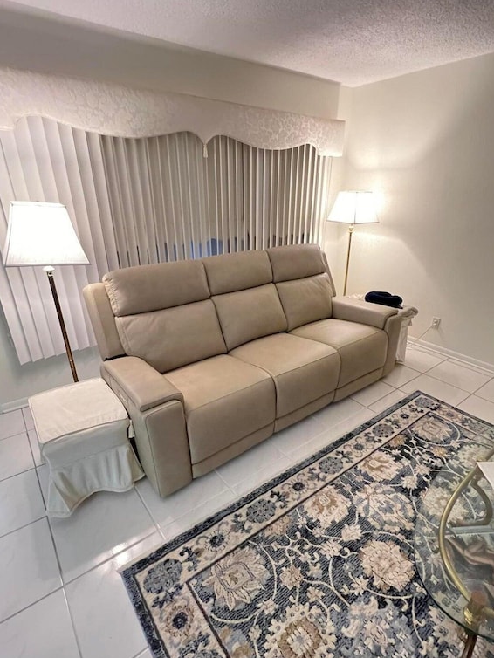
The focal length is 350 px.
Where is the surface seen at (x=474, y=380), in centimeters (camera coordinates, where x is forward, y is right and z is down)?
(273, 183, 42)

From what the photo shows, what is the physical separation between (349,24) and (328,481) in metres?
2.58

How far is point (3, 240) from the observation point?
2135mm

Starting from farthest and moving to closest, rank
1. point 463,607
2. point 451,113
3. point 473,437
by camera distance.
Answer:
1. point 451,113
2. point 473,437
3. point 463,607

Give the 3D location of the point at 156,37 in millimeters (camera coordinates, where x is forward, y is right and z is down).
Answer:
(2320, -572, -1853)

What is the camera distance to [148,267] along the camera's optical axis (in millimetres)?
2211

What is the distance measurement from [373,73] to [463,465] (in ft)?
10.2

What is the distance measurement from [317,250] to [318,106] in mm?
1382

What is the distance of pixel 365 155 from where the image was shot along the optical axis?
3454 millimetres

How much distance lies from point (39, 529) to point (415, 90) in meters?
3.97

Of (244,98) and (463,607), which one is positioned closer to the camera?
(463,607)

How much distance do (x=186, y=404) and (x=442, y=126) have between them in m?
2.96

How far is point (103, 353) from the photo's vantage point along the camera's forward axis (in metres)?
2.03

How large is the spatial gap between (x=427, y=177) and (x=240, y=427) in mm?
2680

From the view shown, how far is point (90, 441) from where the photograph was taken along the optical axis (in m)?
1.61

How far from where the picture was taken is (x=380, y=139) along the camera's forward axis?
10.8 feet

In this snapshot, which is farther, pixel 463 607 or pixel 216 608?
pixel 216 608

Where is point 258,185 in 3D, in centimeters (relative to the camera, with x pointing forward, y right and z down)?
(308, 11, -124)

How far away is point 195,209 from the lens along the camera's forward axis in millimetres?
2776

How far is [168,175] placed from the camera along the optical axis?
259 centimetres

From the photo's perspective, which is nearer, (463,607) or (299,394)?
(463,607)

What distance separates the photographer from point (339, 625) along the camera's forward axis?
1.19 metres

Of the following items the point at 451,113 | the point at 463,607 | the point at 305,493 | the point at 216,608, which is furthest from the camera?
the point at 451,113
